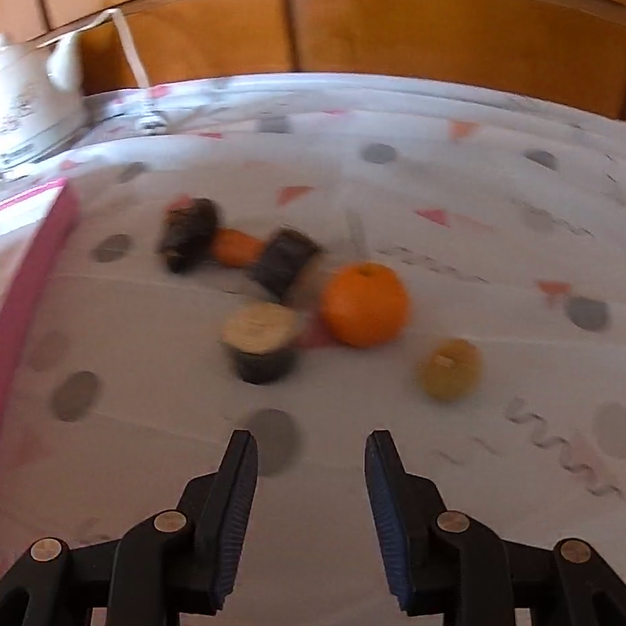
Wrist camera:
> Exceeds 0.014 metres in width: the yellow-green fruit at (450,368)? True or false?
true
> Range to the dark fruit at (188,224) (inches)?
around 8.8 inches
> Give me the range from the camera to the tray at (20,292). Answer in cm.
around 21.4 centimetres
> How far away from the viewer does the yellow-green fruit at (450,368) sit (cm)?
around 16.5 centimetres
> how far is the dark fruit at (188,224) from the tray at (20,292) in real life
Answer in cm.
around 11.7 centimetres
